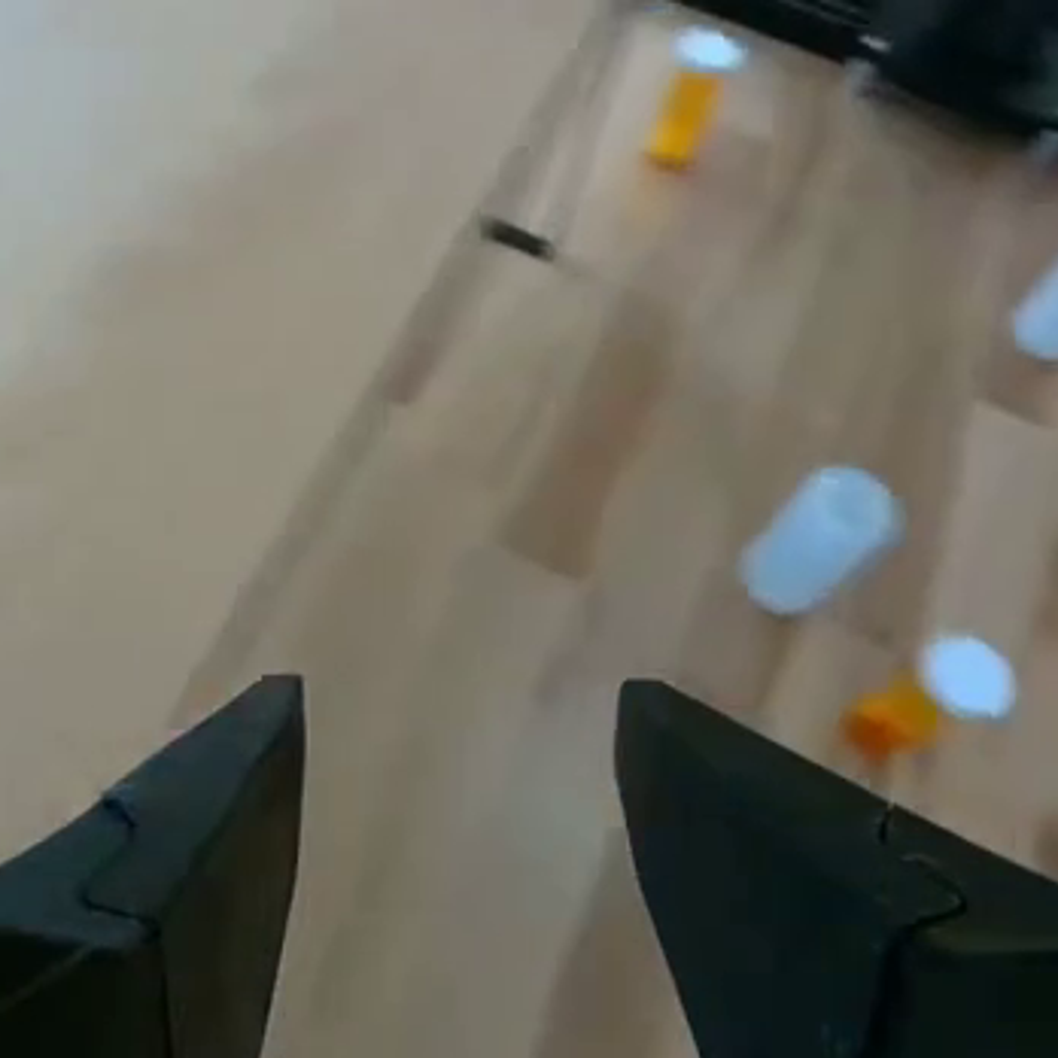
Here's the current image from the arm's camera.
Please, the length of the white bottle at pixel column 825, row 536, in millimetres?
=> roughly 66 mm
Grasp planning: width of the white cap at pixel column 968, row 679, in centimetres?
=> roughly 2.9 cm
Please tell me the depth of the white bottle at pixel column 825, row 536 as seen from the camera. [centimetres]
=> roughly 34.3 cm
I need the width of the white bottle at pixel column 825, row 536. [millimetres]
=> roughly 34 mm
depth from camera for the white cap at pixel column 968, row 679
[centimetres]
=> roughly 31.3 cm
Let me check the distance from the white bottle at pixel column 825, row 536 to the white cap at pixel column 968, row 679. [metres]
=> roughly 0.064 m
